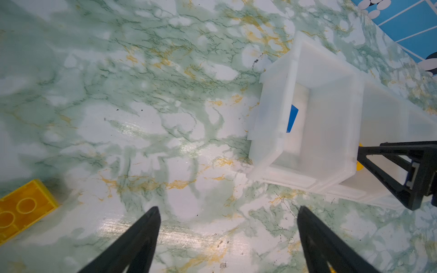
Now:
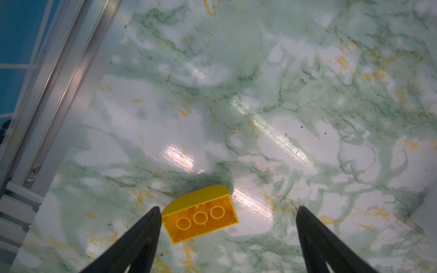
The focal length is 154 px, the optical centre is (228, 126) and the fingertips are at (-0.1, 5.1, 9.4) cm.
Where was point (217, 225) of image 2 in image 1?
[30, 220]
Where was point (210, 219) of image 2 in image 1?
[19, 216]
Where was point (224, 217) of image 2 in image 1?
[38, 210]
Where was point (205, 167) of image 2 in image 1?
[21, 170]
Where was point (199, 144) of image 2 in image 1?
[8, 149]
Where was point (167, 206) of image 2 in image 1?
out of view
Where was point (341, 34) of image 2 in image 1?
[123, 42]
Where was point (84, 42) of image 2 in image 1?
out of view
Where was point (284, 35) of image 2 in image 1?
[74, 48]
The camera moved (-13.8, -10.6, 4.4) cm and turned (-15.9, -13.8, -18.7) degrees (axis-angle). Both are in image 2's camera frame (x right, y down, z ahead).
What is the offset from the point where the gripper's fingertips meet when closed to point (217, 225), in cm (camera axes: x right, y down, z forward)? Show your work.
In image 1: (30, 220)
Lens distortion: small
Without the rotation = (30, 220) rotated by (15.9, 13.8, 18.7) degrees = (106, 113)
Shift in y = 113 - 225 = -112 px
Pixels from centre = 113 - 126 = -13 px
Depth = (focal length * move down - pixels from centre * move ahead) / shift = (154 * (-10.6) - (-13) * 4.4) / (-112) = (-1632.4 - (-57.2)) / (-112) = -1575.2 / (-112) = 14.1 cm
Right of the camera ≈ -1.0 cm
Down from the camera ≈ 8.6 cm
Offset = (right, down, depth) - fingertips = (-1.0, 8.6, 14.1) - (-0.1, 5.1, 9.4) = (-0.9, 3.5, 4.7) cm
Would closing now pinch that exact spot? no
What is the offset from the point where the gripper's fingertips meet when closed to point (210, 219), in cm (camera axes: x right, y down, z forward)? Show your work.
In image 1: (19, 216)
Lens distortion: small
Without the rotation = (19, 216) rotated by (15.9, 13.8, 18.7) degrees = (100, 107)
Shift in y = 107 - 219 = -112 px
Pixels from centre = 107 - 126 = -19 px
Depth = (focal length * move down - pixels from centre * move ahead) / shift = (154 * (-10.6) - (-19) * 4.4) / (-112) = (-1632.4 - (-83.6)) / (-112) = -1548.8 / (-112) = 13.8 cm
Right of the camera ≈ -1.6 cm
Down from the camera ≈ 7.8 cm
Offset = (right, down, depth) - fingertips = (-1.6, 7.8, 13.8) - (-0.1, 5.1, 9.4) = (-1.5, 2.7, 4.4) cm
Would closing now pinch that exact spot? no
